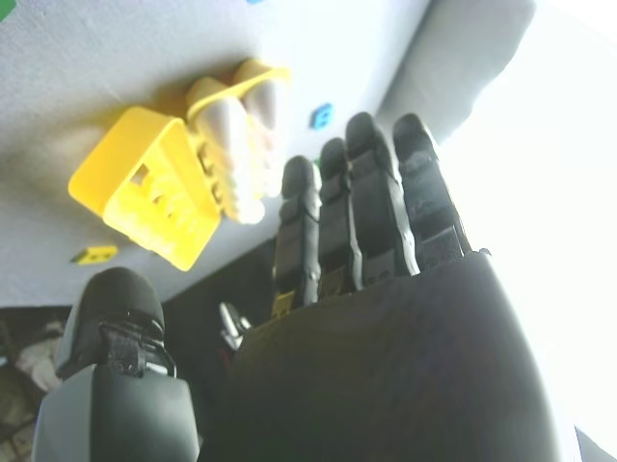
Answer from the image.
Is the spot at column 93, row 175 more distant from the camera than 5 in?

yes

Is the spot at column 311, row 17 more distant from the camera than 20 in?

no

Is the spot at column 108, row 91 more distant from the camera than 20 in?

no

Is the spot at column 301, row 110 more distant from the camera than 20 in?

no

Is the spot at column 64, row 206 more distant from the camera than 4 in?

yes

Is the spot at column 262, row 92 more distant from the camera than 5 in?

yes

